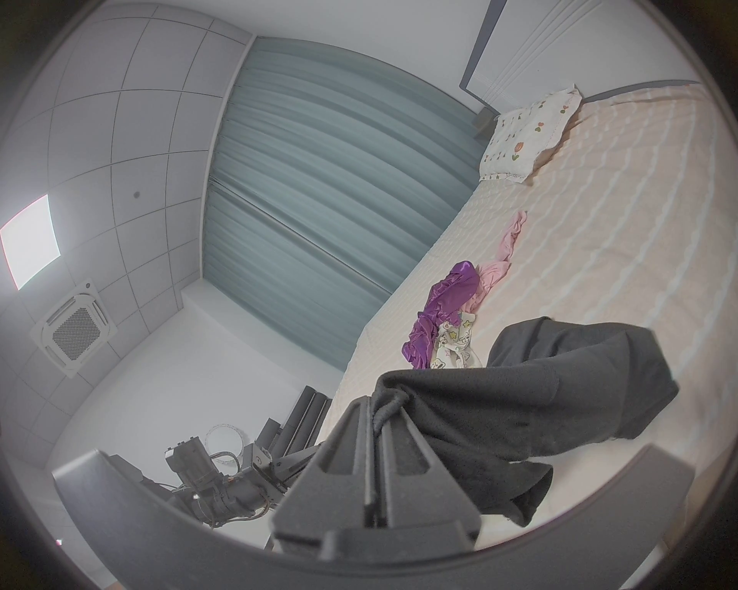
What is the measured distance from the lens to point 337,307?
229.5 cm

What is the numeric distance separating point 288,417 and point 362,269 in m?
2.232

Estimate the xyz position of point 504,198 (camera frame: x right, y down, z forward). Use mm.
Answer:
(541, -386, 646)

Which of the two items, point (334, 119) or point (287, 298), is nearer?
point (334, 119)

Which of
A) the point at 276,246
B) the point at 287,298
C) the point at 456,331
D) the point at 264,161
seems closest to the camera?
the point at 456,331

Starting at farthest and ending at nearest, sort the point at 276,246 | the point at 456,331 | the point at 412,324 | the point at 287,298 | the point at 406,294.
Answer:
the point at 287,298 > the point at 276,246 > the point at 406,294 > the point at 412,324 > the point at 456,331

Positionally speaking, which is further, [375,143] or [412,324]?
[375,143]

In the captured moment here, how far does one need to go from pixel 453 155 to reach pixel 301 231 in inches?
59.76

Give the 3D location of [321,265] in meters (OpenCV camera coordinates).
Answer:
(-0.494, -0.313, 2.044)

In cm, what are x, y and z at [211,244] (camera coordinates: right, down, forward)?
(-218.9, -71.6, 228.6)

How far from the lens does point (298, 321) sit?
102.02 inches

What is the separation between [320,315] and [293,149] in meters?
1.828

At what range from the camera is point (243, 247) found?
2174mm

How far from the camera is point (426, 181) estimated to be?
1.406 m

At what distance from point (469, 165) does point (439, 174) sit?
0.248 meters

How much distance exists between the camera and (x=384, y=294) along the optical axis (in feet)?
6.653

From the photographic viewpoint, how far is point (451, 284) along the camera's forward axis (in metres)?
0.522

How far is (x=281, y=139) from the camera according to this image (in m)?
1.435

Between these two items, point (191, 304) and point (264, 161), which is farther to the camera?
point (191, 304)

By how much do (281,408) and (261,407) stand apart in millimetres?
271

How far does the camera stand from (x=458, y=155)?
1.251 metres

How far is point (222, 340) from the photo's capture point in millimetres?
2579

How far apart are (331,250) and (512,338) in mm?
1805
